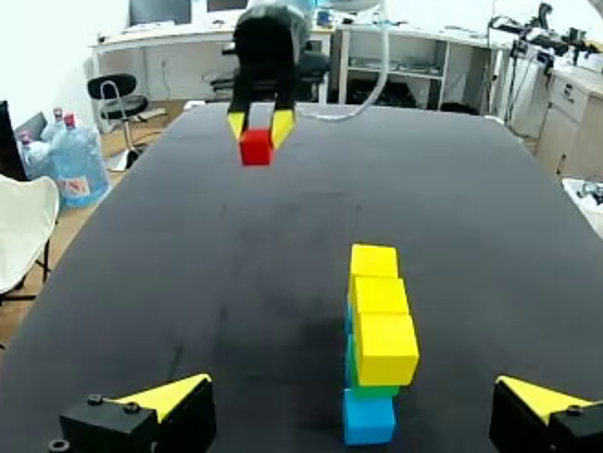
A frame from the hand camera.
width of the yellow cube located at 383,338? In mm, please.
33mm
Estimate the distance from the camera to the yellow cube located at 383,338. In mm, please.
205mm
